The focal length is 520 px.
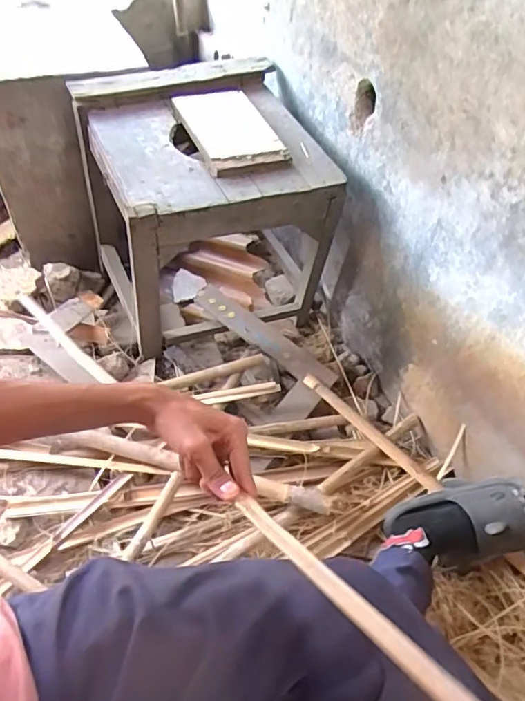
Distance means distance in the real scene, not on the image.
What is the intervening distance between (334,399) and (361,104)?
0.594 m

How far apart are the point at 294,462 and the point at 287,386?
21.5 cm

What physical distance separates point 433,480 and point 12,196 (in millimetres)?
1163

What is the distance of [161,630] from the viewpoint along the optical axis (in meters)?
0.496

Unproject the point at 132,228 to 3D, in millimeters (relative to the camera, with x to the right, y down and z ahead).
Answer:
(-228, -214, 911)

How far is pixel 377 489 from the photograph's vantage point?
105.4 cm

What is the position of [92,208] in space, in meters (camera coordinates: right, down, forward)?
(-0.414, -0.345, 1.260)

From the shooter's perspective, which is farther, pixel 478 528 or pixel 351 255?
pixel 351 255

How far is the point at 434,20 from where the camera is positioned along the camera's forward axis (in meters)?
0.765

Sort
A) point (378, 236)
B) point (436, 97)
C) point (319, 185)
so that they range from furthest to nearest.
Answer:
point (378, 236), point (319, 185), point (436, 97)

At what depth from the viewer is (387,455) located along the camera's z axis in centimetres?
105.9

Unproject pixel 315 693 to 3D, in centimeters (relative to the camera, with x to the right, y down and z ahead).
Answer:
(4.9, 31.8, 48.1)

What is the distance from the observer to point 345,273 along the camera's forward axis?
122.7 cm

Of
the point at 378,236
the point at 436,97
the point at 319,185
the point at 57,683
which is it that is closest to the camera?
the point at 57,683

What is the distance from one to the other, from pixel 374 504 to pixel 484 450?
23.0cm

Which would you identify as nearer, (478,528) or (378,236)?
(478,528)

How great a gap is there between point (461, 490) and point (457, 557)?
130 millimetres

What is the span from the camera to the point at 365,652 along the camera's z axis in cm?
47.5

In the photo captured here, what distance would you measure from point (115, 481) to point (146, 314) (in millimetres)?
351

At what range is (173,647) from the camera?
1.607ft

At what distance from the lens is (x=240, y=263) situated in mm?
1417

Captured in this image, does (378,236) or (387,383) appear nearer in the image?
(378,236)

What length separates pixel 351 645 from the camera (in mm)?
477
